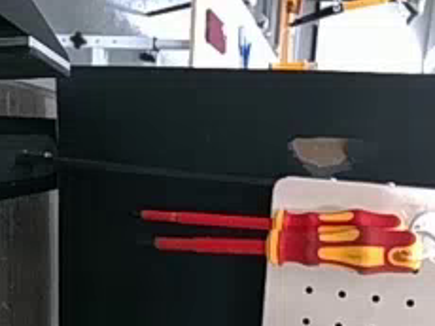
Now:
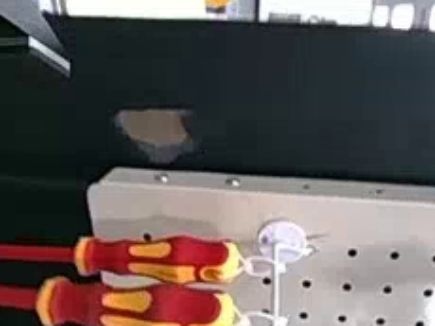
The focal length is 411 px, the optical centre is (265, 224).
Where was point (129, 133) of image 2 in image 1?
[298, 155]
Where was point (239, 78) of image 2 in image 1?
[393, 113]
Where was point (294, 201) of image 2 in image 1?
out of view
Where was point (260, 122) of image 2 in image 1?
[406, 147]
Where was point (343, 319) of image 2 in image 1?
out of view
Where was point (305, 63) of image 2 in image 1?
out of view
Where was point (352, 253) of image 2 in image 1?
out of view
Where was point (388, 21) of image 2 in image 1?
out of view
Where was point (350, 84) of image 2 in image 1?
out of view
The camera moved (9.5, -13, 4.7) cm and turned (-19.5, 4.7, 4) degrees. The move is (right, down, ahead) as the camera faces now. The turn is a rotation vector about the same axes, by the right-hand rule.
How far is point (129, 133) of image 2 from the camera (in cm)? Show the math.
Same point in image 1: (298, 155)
Lens distortion: small
With the camera's turn undone = (298, 155) rotated by (19.5, -4.7, -4) degrees = (255, -5)
Shift in y = -5 - 133 = -138 px
Pixels from centre = -5 - 224 = -229 px
Depth = (focal length * move down - pixels from centre * move ahead) / shift = (411 * (-13) - (-229) * 4.7) / (-138) = (-5343 - (-1076.3)) / (-138) = -4266.7 / (-138) = 30.9 cm
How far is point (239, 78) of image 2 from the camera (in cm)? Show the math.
Same point in image 1: (393, 113)
Lens distortion: small
With the camera's turn undone = (393, 113) rotated by (19.5, -4.7, -4) degrees = (361, -64)
Shift in y = -64 - 78 = -142 px
Pixels from centre = -64 - 224 = -288 px
Depth = (focal length * move down - pixels from centre * move ahead) / shift = (411 * (-13) - (-288) * 4.7) / (-142) = (-5343 - (-1353.6)) / (-142) = -3989.4 / (-142) = 28.1 cm
